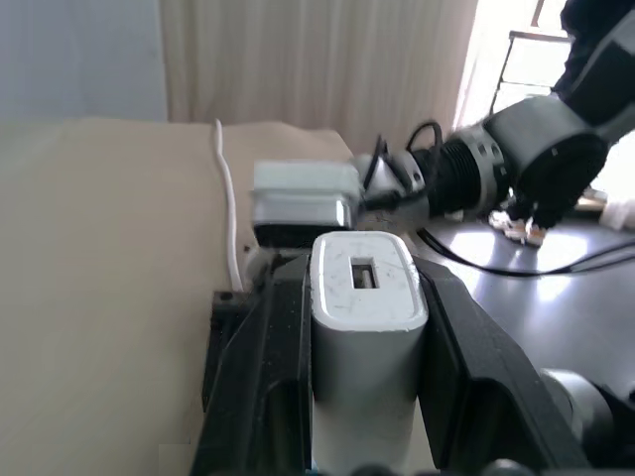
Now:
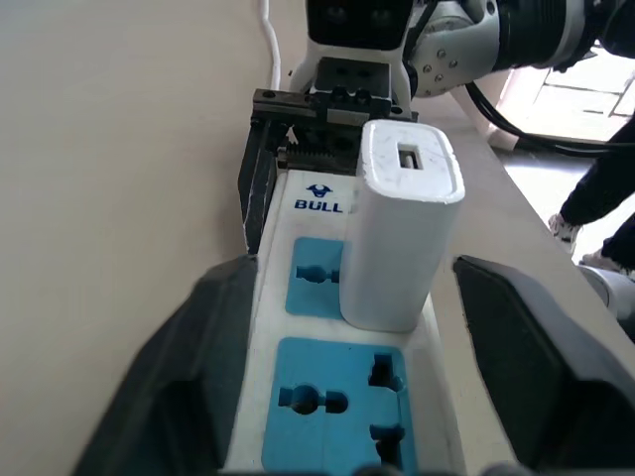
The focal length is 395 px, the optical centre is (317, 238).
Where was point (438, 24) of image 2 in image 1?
[375, 197]
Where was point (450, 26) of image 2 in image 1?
[385, 199]
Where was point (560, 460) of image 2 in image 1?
on the gripper
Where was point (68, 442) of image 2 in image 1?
out of view
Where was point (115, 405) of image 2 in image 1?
on the gripper
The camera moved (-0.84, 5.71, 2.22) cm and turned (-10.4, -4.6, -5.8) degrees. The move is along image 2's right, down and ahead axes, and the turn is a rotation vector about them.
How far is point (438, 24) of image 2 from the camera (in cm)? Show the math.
Same point in image 1: (375, 197)
Lens distortion: small
With the camera's turn undone = (375, 197) rotated by (10.4, 4.6, 5.8) degrees = (418, 129)
Shift in y = 129 − 24 = 105 px
Pixels from centre = 129 − 238 = -109 px
Depth = (focal length × move down − pixels from centre × move ahead) ÷ shift = (395 × 5.71 − (-109) × 2.22) ÷ 105 = (2255.45 − (-241.98)) ÷ 105 = 2497.43 ÷ 105 = 23.8 cm
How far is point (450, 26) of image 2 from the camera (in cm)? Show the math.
Same point in image 1: (385, 199)
Lens distortion: small
With the camera's turn undone = (385, 199) rotated by (10.4, 4.6, 5.8) degrees = (429, 132)
Shift in y = 132 − 26 = 106 px
Pixels from centre = 132 − 238 = -106 px
Depth = (focal length × move down − pixels from centre × move ahead) ÷ shift = (395 × 5.71 − (-106) × 2.22) ÷ 106 = (2255.45 − (-235.32)) ÷ 106 = 2490.77 ÷ 106 = 23.5 cm
